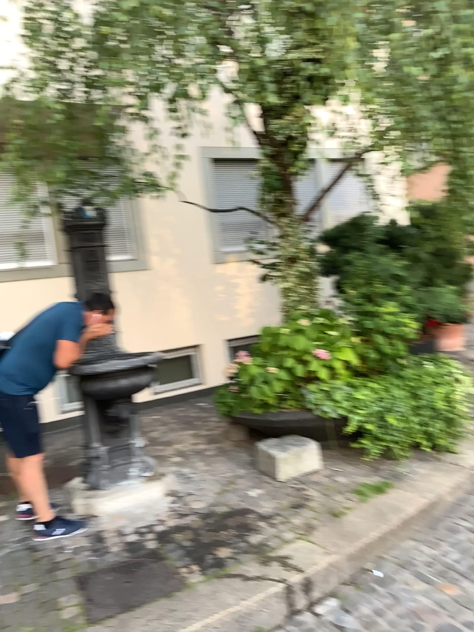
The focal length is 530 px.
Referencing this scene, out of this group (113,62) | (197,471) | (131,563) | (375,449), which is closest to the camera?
(113,62)

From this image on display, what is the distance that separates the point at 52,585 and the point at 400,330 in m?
2.82

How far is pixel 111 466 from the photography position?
12.6 ft

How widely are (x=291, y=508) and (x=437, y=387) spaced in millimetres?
1590

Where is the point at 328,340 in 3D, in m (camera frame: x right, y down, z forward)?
(0.69, 0.20, 4.01)

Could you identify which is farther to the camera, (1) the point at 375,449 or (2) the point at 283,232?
(2) the point at 283,232

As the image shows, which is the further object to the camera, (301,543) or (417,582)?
(301,543)

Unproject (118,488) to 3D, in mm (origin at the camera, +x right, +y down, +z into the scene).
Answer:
(-840, 1228, 3711)

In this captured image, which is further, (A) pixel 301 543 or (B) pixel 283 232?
(B) pixel 283 232

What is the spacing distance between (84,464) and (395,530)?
7.43 ft

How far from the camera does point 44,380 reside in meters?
3.23

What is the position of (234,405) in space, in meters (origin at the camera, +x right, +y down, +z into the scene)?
(-0.03, 0.76, 4.43)

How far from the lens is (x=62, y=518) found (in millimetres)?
3477

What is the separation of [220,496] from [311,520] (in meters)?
0.71

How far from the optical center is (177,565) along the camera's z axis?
2811 millimetres

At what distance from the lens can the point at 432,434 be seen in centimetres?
396

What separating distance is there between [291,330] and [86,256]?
1669 mm

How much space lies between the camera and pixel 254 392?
4.11 metres

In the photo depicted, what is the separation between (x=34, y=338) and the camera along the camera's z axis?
10.4 feet

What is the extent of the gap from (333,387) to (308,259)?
1350mm

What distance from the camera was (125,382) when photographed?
11.0 feet

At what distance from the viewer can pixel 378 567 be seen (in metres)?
2.83

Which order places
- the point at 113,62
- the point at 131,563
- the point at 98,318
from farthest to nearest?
the point at 98,318
the point at 131,563
the point at 113,62
